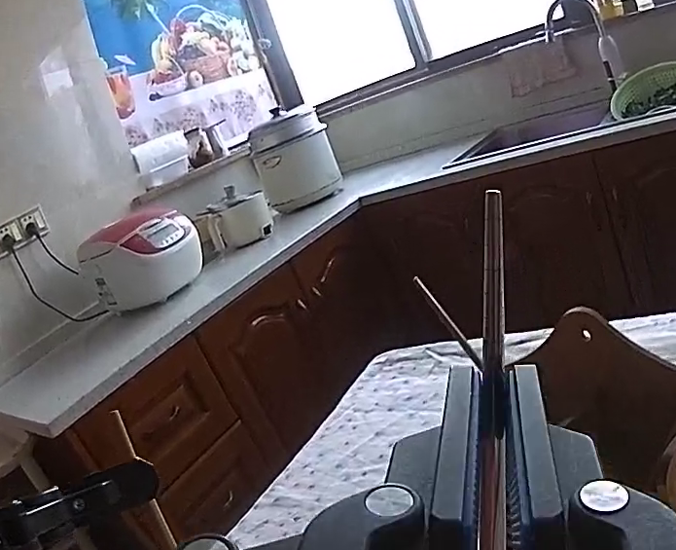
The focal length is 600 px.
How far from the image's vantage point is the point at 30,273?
1.519 metres

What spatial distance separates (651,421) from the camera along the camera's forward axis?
29.7 centimetres

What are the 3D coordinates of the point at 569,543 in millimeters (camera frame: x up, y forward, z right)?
(-39, 74, 30)

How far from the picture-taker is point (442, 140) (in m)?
2.169

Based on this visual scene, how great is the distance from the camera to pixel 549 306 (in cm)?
158.9

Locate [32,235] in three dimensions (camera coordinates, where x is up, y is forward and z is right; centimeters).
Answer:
(9.1, 153.7, -87.5)

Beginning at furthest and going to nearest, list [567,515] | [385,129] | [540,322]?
[385,129]
[540,322]
[567,515]

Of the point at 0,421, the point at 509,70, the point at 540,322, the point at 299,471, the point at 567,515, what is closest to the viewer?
the point at 567,515

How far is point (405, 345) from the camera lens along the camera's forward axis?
1875 mm

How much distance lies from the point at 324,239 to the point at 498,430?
1546mm

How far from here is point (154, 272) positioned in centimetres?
142.1

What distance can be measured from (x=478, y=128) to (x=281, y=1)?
1.142 metres

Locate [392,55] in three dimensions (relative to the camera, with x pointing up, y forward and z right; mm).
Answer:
(894, 2334, 199)

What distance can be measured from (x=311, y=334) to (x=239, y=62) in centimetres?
141.4

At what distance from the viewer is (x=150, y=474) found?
0.239 m

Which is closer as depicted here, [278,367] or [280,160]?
[278,367]

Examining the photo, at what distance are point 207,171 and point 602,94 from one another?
1357mm

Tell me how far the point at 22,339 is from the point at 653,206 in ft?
5.502

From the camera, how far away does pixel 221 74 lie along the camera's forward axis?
2361 mm

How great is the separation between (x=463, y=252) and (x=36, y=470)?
1.239m

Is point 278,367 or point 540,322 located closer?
point 278,367

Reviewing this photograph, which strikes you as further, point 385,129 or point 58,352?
point 385,129

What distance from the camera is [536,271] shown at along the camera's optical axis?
5.130ft
